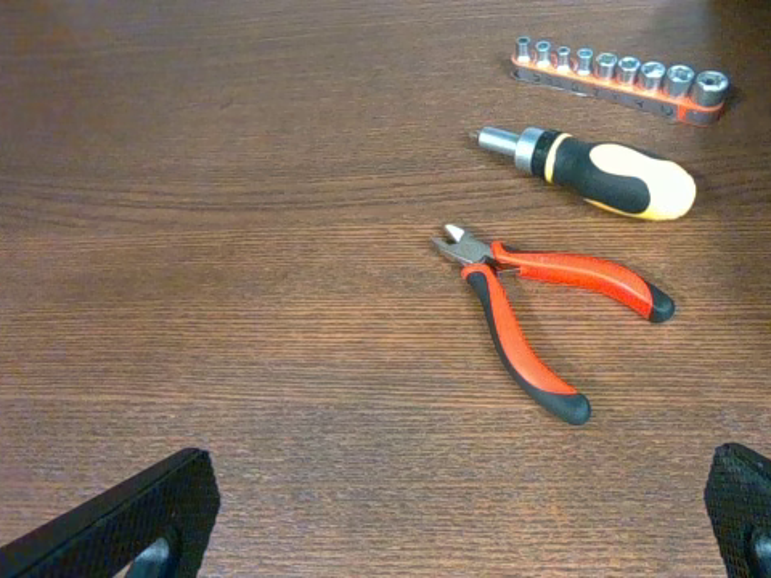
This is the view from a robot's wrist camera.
To back away from the red cutters @ x=508, y=333, should the gripper move toward the left or right side of the image?
a. left
b. right
Answer:
a.
If I add a logo on one half, which half makes it overlap the red cutters @ x=508, y=333, left or right?
a. left
b. right
Answer:
b.
